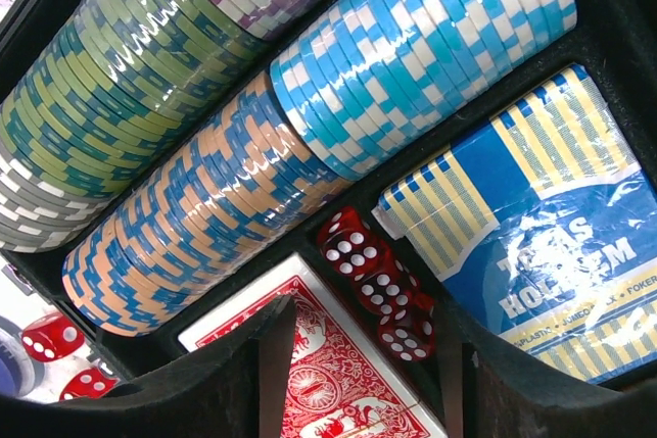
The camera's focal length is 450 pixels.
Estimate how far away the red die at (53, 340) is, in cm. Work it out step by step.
Actual size ≈ 2.0 cm
Opposite edges: (41, 317), (62, 357)
Size in pixels = sqrt((62 - 41)^2 + (357 - 317)^2) = 45 px
Distance from the camera = focal length * actual size / size in pixels = 450 * 2.0 / 45 = 20.0 cm
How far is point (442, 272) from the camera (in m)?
0.137
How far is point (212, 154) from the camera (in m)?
0.116
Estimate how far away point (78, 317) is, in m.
0.162
